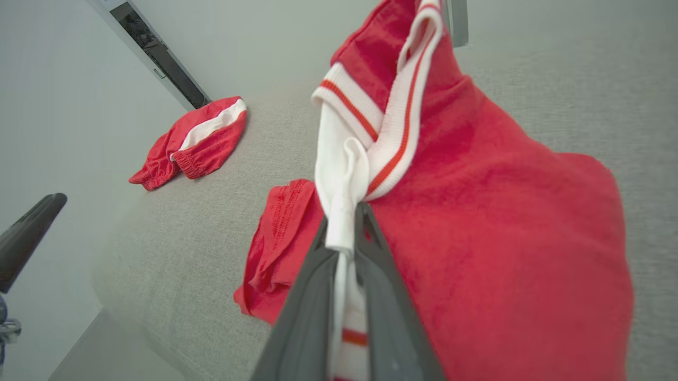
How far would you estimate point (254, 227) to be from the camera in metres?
0.287

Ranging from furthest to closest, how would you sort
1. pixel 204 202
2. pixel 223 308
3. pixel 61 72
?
pixel 61 72 → pixel 204 202 → pixel 223 308

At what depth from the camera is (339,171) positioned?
0.104 meters

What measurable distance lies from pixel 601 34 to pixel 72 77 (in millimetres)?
1090

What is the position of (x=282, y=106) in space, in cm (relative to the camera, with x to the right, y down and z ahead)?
(-9.8, -14.4, 45.6)

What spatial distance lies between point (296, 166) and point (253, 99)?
308 mm

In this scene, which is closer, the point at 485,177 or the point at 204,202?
the point at 485,177

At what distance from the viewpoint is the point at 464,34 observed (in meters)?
0.614

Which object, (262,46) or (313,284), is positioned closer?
(313,284)

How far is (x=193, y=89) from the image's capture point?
1.120 meters

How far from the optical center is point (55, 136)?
0.652m

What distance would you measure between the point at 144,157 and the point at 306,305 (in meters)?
0.991

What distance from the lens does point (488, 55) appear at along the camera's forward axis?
32.0cm

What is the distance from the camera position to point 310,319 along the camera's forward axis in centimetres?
6.2

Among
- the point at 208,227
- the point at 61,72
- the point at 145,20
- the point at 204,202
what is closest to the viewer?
the point at 208,227

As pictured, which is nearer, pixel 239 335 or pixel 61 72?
pixel 239 335

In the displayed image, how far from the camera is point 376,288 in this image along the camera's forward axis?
67mm

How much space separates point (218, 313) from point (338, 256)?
0.232 m

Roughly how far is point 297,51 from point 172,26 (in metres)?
0.497

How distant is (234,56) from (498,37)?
81.8 centimetres

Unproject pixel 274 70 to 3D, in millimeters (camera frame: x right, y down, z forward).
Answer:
(-222, -415, 906)

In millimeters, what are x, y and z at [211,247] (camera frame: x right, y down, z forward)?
(-147, 67, 301)

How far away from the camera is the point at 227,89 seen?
3.505ft
